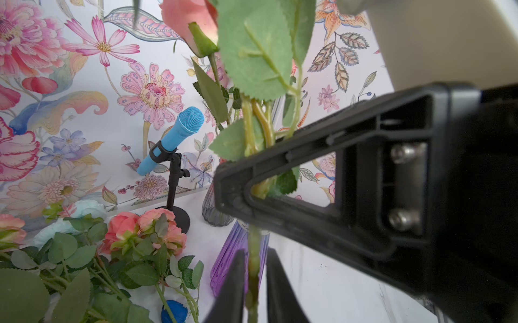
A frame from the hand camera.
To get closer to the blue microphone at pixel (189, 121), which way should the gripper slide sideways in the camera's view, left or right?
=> left
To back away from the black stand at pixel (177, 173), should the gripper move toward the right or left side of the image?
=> right
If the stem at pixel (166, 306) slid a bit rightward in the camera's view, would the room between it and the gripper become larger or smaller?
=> smaller
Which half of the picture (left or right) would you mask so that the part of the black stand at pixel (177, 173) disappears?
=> left
